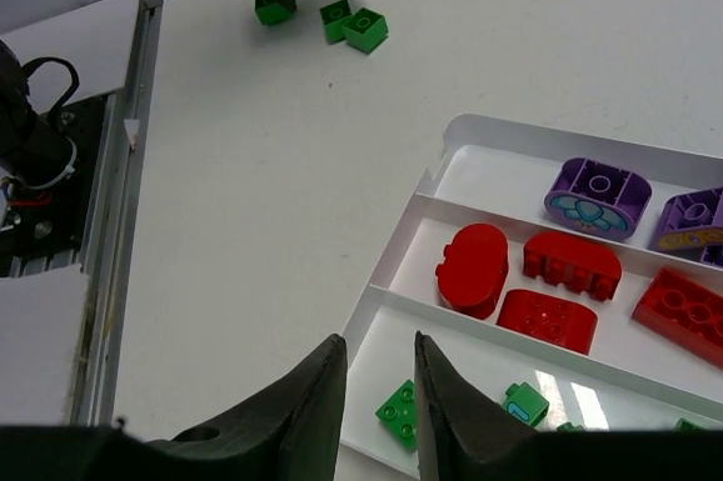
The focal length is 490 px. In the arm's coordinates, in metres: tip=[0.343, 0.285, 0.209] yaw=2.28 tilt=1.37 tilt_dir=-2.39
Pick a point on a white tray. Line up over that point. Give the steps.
White tray: at (638, 381)
Spot straight below the gripper: (447, 450)
Gap right in the picture ≈ 0.117 m
Gap up in the picture ≈ 0.032 m
Picture right, in the arm's axes = (cos(yaw), sin(yaw)) = (cos(2.28), sin(2.28)) = (-0.651, 0.759)
Picture up, in the arm's axes = (-sin(yaw), cos(yaw)) = (-0.759, -0.651)
Move = gap right × picture right + gap up × picture up = 0.117 × (-0.651, 0.759) + 0.032 × (-0.759, -0.651) = (-0.100, 0.068) m
Goal = tip + move = (0.343, 0.285) + (-0.100, 0.068) = (0.243, 0.353) m
Distance to move = √((-0.100)² + 0.068²) = 0.121 m
Lined up before the move (within 0.02 m)? 0.121 ≥ 0.02, so no
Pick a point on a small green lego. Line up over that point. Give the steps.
Small green lego: at (527, 404)
Spot straight below the gripper: (447, 450)
Gap right in the picture ≈ 0.050 m
Gap up in the picture ≈ 0.019 m
Picture right, in the arm's axes = (cos(yaw), sin(yaw)) = (cos(2.28), sin(2.28)) = (-0.651, 0.759)
Picture up, in the arm's axes = (-sin(yaw), cos(yaw)) = (-0.759, -0.651)
Move = gap right × picture right + gap up × picture up = 0.050 × (-0.651, 0.759) + 0.019 × (-0.759, -0.651) = (-0.047, 0.026) m
Goal = tip + move = (0.343, 0.285) + (-0.047, 0.026) = (0.296, 0.311) m
Distance to move = √((-0.047)² + 0.026²) = 0.054 m
Lined up before the move (within 0.02 m)? 0.054 ≥ 0.02, so no
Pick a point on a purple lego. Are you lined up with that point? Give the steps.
Purple lego: at (598, 198)
Spot straight below the gripper: (447, 450)
Gap right in the picture ≈ 0.111 m
Gap up in the picture ≈ 0.151 m
Picture right, in the arm's axes = (cos(yaw), sin(yaw)) = (cos(2.28), sin(2.28)) = (-0.651, 0.759)
Picture up, in the arm's axes = (-sin(yaw), cos(yaw)) = (-0.759, -0.651)
Move = gap right × picture right + gap up × picture up = 0.111 × (-0.651, 0.759) + 0.151 × (-0.759, -0.651) = (-0.187, -0.014) m
Goal = tip + move = (0.343, 0.285) + (-0.187, -0.014) = (0.156, 0.271) m
Distance to move = √((-0.187)² + (-0.014)²) = 0.188 m
Lined up (within 0.02 m)? 0.188 ≥ 0.02, so no
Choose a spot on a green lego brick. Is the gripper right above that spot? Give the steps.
Green lego brick: at (365, 29)
Spot straight below the gripper: (447, 450)
Gap right in the picture ≈ -0.062 m
Gap up in the picture ≈ 0.396 m
Picture right, in the arm's axes = (cos(yaw), sin(yaw)) = (cos(2.28), sin(2.28)) = (-0.651, 0.759)
Picture up, in the arm's axes = (-sin(yaw), cos(yaw)) = (-0.759, -0.651)
Move = gap right × picture right + gap up × picture up = -0.062 × (-0.651, 0.759) + 0.396 × (-0.759, -0.651) = (-0.260, -0.305) m
Goal = tip + move = (0.343, 0.285) + (-0.260, -0.305) = (0.083, -0.020) m
Distance to move = √((-0.260)² + (-0.305)²) = 0.401 m
Lined up (within 0.02 m)? 0.401 ≥ 0.02, so no
